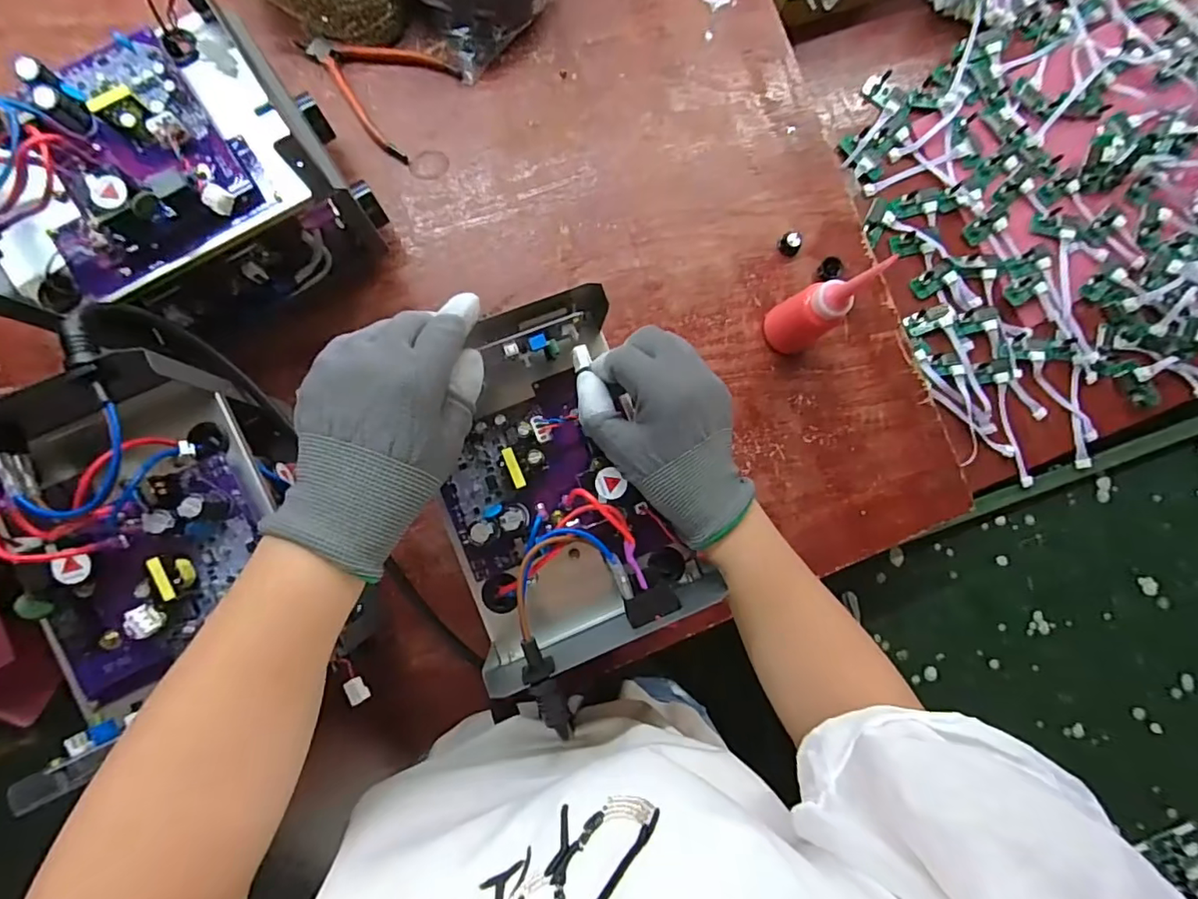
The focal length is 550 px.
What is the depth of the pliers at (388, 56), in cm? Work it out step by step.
Edge pixels: (304, 47), (462, 78)
Actual span across the view ≈ 15.1 cm
Apparent span = √((462 − 304)² + (78 − 47)²) = 161 px
Depth = focal length × actual span ÷ apparent span = 550 × 15.1 ÷ 161 = 51.6 cm
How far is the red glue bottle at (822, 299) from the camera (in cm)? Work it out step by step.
Edge pixels: (765, 341), (898, 257)
Actual span across the view ≈ 13.6 cm
Apparent span = √((898 − 765)² + (341 − 257)²) = 157 px
Depth = focal length × actual span ÷ apparent span = 550 × 13.6 ÷ 157 = 47.6 cm
